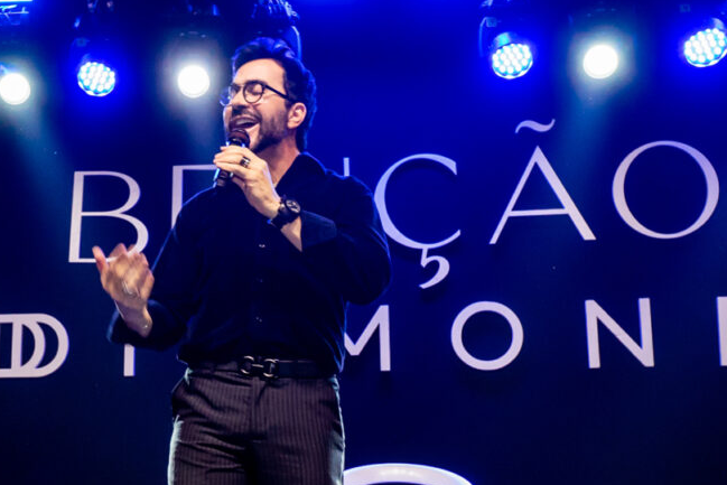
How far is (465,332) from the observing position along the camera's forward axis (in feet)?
14.6

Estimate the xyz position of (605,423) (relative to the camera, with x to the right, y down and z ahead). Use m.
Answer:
(1.23, 0.92, 4.30)

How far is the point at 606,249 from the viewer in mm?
4456

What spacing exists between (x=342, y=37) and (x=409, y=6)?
1.35 ft

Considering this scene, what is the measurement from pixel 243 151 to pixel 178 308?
545 millimetres

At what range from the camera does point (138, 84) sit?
4755mm

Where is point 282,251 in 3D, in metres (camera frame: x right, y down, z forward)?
(-0.22, 0.03, 2.35)

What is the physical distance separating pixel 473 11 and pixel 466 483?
2537mm

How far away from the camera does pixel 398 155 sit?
4.61 m

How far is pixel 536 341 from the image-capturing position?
14.4 ft

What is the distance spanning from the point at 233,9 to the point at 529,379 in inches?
102

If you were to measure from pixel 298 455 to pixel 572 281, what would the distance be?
2.70 meters

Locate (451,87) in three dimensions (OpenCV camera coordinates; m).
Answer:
(0.49, -0.85, 4.67)

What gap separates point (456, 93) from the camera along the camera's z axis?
4.66 m

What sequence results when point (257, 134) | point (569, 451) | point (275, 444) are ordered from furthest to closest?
1. point (569, 451)
2. point (257, 134)
3. point (275, 444)

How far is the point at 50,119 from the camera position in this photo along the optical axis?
15.5ft

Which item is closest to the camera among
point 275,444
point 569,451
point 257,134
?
point 275,444

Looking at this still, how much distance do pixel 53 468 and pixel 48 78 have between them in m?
2.15

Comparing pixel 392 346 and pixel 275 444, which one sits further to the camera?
pixel 392 346

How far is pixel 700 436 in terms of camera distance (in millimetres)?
4276

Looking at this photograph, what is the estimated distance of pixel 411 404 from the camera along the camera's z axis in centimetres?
438

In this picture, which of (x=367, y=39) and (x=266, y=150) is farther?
(x=367, y=39)
